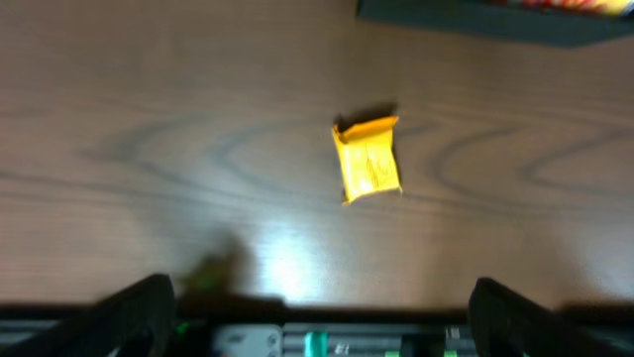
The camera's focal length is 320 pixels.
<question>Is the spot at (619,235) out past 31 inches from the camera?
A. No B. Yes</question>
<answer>A. No</answer>
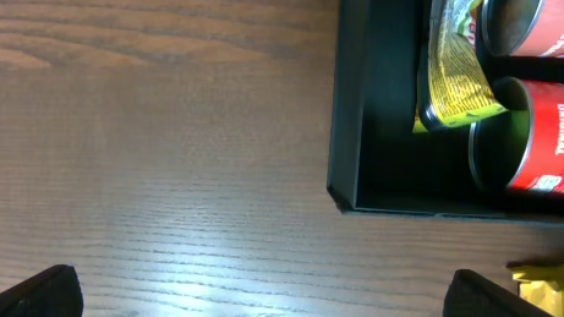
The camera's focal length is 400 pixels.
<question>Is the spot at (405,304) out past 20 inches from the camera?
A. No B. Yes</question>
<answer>A. No</answer>
